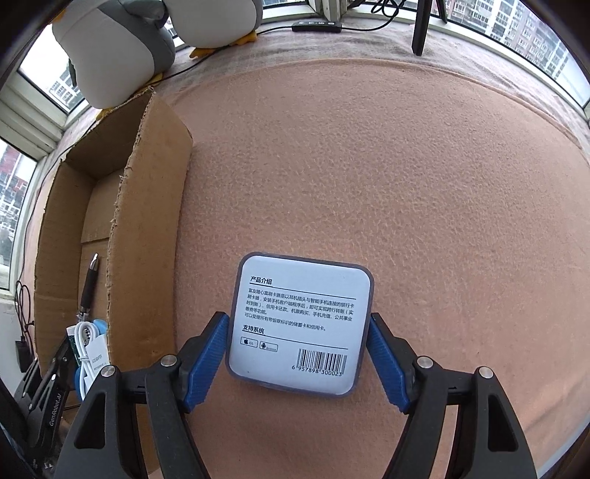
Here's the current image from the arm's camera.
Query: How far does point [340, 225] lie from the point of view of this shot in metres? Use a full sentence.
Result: Point [340, 225] appears at a camera distance of 0.139 metres.
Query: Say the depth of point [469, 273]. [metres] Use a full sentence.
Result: Relative to the camera, point [469, 273] sits at a depth of 0.120 metres.
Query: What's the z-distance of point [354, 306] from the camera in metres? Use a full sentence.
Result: The distance from the camera to point [354, 306] is 0.101 metres.
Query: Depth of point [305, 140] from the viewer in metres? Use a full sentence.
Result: The z-distance from the camera to point [305, 140] is 0.155 metres.
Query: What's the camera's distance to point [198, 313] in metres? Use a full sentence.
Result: In this image, the depth of point [198, 313] is roughly 0.140 metres.
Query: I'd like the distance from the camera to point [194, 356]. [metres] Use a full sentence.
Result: Point [194, 356] is at a depth of 0.075 metres.
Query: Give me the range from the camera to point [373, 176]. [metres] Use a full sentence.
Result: Point [373, 176] lies at roughly 0.142 metres from the camera.
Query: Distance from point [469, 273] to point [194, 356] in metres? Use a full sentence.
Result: The vector from point [194, 356] to point [469, 273] has a length of 0.164 metres.
